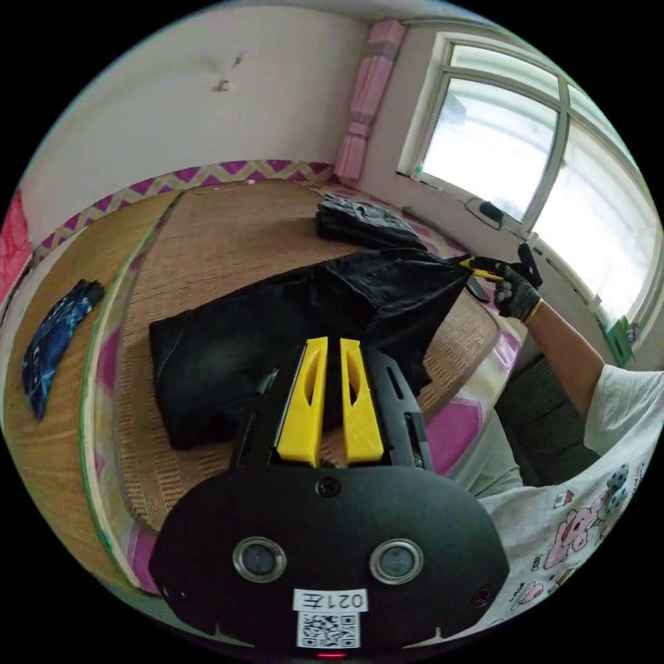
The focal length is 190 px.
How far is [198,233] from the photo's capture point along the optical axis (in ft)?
1.760

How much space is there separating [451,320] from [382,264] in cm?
24.2

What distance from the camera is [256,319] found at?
32.6 centimetres

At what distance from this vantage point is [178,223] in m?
0.587

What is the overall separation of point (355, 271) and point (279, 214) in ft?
1.801

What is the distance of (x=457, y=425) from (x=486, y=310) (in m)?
0.488

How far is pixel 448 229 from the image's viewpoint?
1.126m

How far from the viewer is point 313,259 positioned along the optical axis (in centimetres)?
51.2

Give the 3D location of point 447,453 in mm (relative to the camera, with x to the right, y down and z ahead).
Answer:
(184, 190, 257)

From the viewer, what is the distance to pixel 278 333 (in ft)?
1.036

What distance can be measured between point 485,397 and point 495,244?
1.146 m

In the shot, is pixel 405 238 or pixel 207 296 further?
pixel 405 238

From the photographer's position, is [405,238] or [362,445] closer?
[362,445]

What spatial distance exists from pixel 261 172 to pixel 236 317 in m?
1.947

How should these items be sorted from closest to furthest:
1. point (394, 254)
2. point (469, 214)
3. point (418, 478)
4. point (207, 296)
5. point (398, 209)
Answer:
point (418, 478) → point (207, 296) → point (394, 254) → point (469, 214) → point (398, 209)

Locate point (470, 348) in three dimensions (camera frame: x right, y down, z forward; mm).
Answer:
(335, 27, 418)

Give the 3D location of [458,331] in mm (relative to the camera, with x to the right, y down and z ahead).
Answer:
(316, -15, 449)

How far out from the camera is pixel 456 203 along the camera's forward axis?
1.004 m

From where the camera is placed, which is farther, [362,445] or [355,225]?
[355,225]

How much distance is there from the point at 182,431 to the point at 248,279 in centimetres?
33.6

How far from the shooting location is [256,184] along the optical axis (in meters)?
1.215

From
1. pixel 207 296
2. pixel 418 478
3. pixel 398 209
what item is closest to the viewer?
pixel 418 478

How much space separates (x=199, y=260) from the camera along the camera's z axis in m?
0.431
